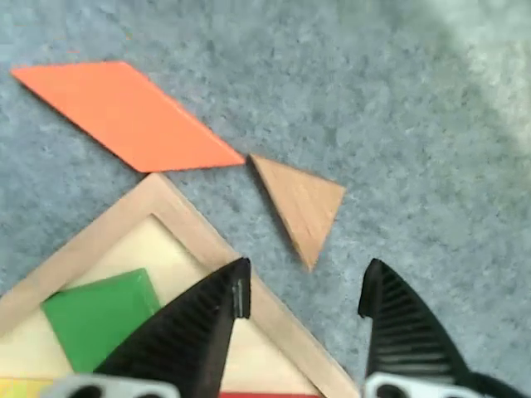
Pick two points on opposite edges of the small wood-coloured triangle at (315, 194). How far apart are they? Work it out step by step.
Real size ~ 2.4 cm
Opposite edges: (278, 213), (337, 184)
Size in the image = sqrt((337 - 278)**2 + (213 - 184)**2) = 66 px
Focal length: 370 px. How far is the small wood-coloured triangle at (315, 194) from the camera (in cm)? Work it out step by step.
Depth = focal length * real size / size in the image = 370 * 2.4 / 66 = 13.5 cm
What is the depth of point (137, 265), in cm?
13.5
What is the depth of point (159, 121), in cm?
12.1
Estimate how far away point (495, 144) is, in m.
0.14
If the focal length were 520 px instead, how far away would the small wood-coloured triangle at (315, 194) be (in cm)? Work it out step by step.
Depth = focal length * real size / size in the image = 520 * 2.4 / 66 = 18.9 cm
